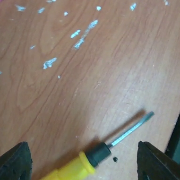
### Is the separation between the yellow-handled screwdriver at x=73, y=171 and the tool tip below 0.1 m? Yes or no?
yes

